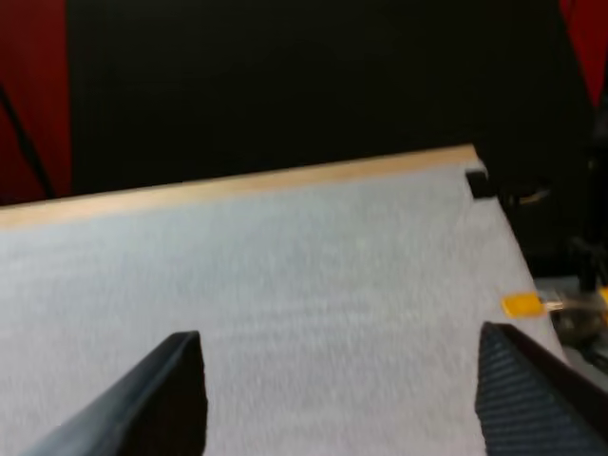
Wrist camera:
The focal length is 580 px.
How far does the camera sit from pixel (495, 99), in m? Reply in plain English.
The camera sees pixel (495, 99) at a depth of 1.066 metres.
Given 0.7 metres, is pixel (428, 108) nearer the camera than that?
No
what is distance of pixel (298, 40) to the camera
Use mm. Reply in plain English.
Pixel (298, 40) sits 1065 millimetres from the camera.
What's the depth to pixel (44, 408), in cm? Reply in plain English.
Pixel (44, 408) has a depth from the camera of 55.1 centimetres.
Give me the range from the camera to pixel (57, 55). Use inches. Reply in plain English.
The estimated depth of pixel (57, 55) from the camera is 47.0 inches.
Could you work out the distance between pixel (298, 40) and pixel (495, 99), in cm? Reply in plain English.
The distance separating pixel (298, 40) and pixel (495, 99) is roughly 37.6 centimetres.
